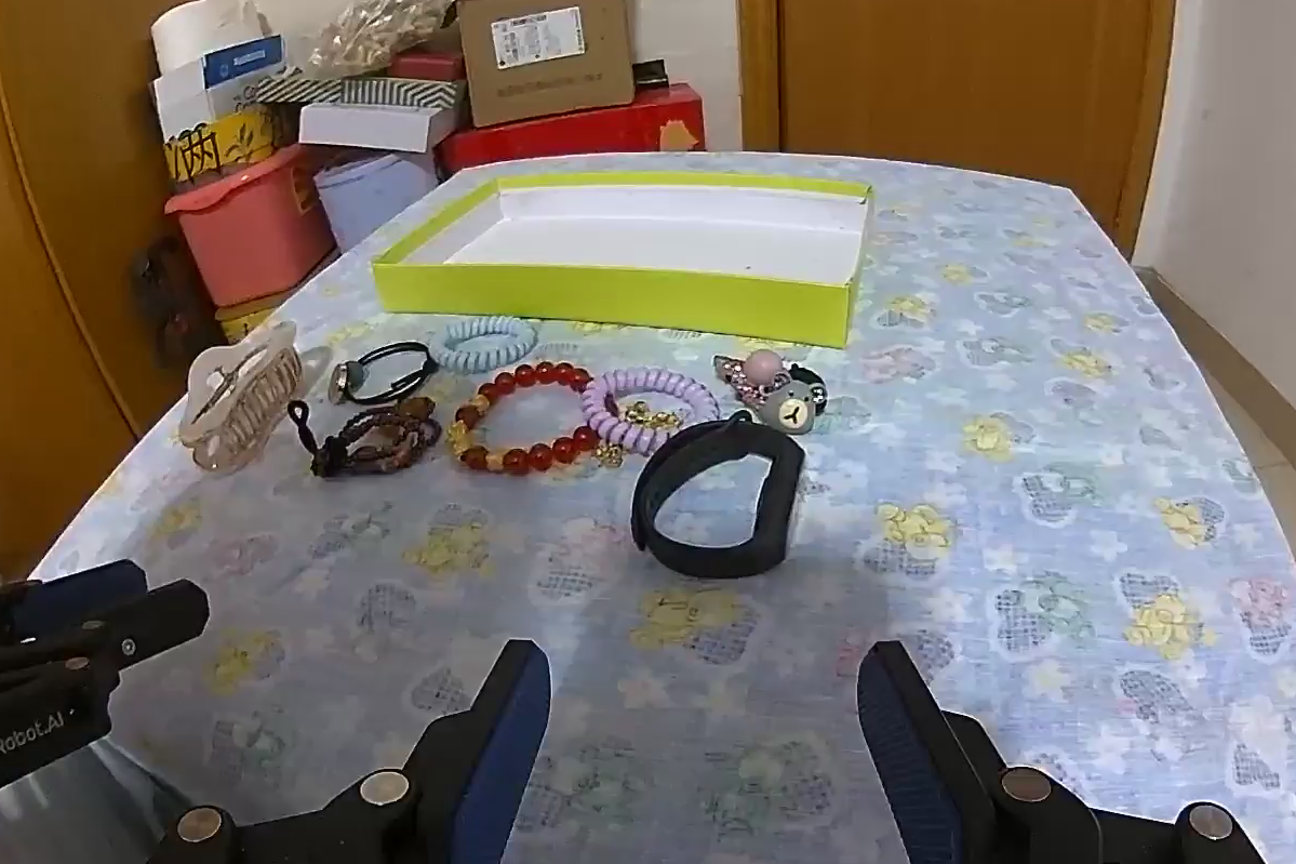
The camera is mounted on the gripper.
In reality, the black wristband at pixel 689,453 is 5.4 centimeters wide.
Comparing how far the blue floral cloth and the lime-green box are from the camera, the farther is the lime-green box.
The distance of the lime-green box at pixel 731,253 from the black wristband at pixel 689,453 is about 19.5 centimeters.
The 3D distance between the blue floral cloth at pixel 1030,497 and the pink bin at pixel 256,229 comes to 102.1 centimeters.
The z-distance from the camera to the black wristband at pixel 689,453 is 23.7 centimeters.
